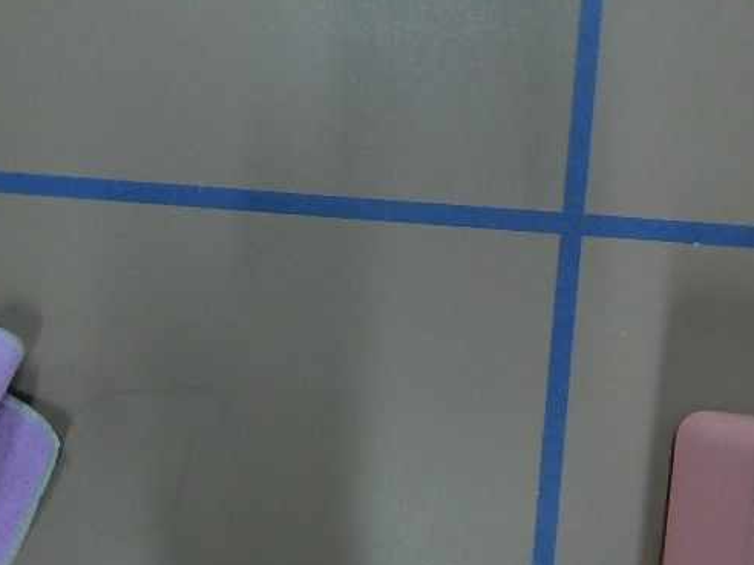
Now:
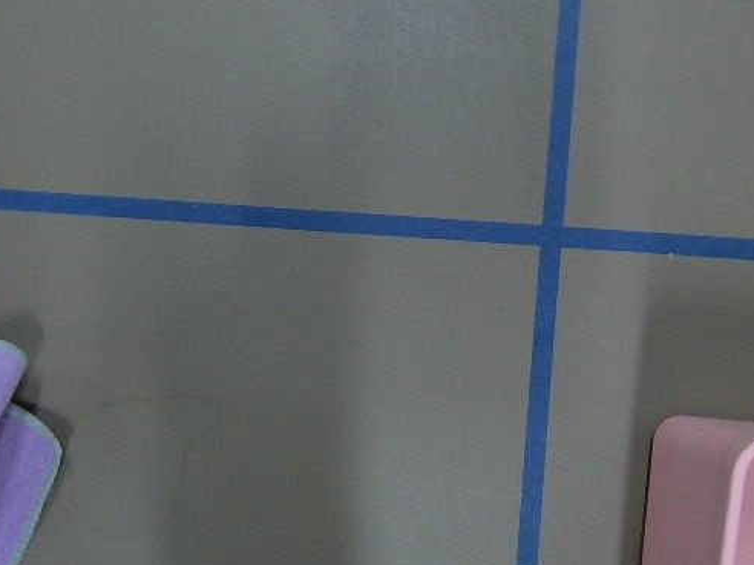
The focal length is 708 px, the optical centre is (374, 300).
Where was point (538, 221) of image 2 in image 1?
[558, 208]
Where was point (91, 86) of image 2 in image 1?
[93, 64]
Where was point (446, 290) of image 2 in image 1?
[462, 279]
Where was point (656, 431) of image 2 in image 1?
[680, 426]
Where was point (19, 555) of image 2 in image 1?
[13, 552]
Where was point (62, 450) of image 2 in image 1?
[59, 443]
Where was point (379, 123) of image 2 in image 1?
[393, 105]
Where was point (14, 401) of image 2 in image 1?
[10, 392]
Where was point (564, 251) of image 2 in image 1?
[585, 240]
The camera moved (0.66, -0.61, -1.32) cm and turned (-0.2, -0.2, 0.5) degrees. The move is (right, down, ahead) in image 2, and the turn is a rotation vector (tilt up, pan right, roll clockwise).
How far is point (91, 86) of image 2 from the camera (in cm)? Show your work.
Same point in image 1: (93, 64)
Lens distortion: small
Corrected for the turn = (93, 64) rotated by (0.2, 0.2, -0.5) degrees = (93, 64)
Shift in y = 64 - 86 = -22 px
Pixels from centre = 64 - 300 = -236 px
Depth = (focal length × move down - pixels from centre × move ahead) / shift = (708 × (-0.61) - (-236) × (-1.32)) / (-22) = (-431.88 - 311.52) / (-22) = -743.4 / (-22) = 33.8 cm
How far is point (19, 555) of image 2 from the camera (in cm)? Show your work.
Same point in image 1: (13, 552)
Lens distortion: small
Corrected for the turn = (13, 552) rotated by (0.2, 0.2, -0.5) degrees = (19, 552)
Shift in y = 552 - 555 = -3 px, too small to triangulate
Estimated depth ≈ 34.4 cm
